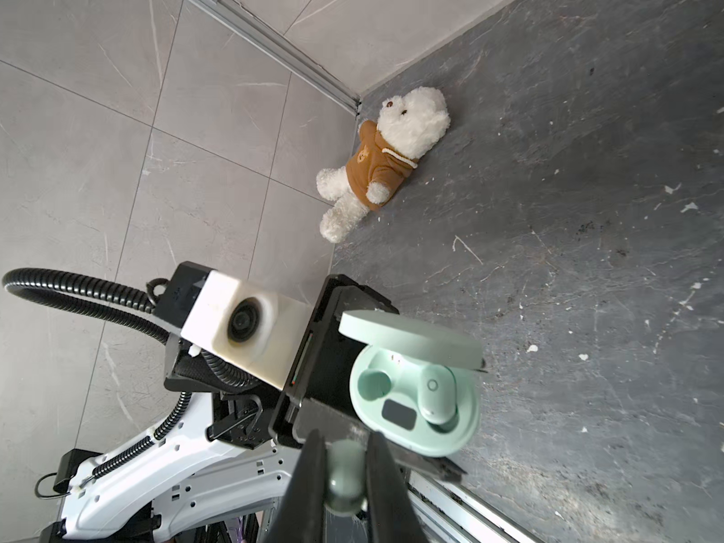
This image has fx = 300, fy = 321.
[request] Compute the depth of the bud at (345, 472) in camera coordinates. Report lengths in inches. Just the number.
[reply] 3.2
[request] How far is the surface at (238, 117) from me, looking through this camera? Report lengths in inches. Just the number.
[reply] 27.0
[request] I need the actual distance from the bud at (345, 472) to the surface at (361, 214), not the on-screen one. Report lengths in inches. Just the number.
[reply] 22.1
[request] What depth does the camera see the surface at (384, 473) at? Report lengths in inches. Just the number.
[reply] 2.9
